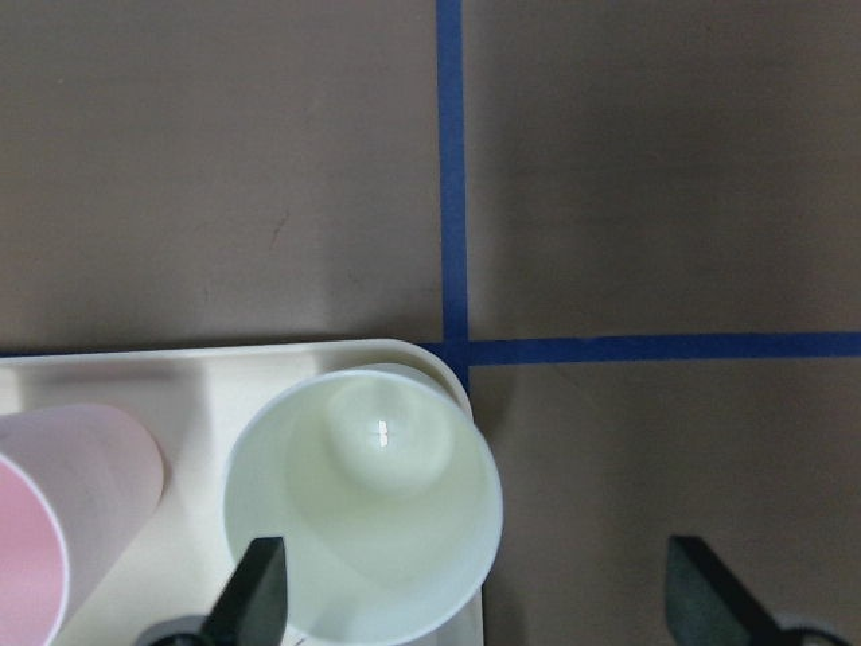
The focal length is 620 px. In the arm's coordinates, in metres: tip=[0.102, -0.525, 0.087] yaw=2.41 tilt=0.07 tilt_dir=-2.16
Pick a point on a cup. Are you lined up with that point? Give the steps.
Cup: pixel (82, 471)
Where the gripper would land: (479, 528)
Offset right in the image ≈ -0.121 m
Offset up in the image ≈ 0.014 m
Image right, in the arm's axes = (cos(yaw), sin(yaw)) = (cos(2.41), sin(2.41)) = (-0.744, 0.668)
Image up, in the arm's axes = (-sin(yaw), cos(yaw)) = (-0.668, -0.744)
Move = offset right · image right + offset up · image up = -0.121 · (-0.744, 0.668) + 0.014 · (-0.668, -0.744) = (0.081, -0.091) m
Target = tip + move = (0.102, -0.525) + (0.081, -0.091) = (0.183, -0.616) m
Length of the move = √(0.081² + (-0.091)²) = 0.122 m
Lined up (within 0.02 m)? 0.122 ≥ 0.02, so no
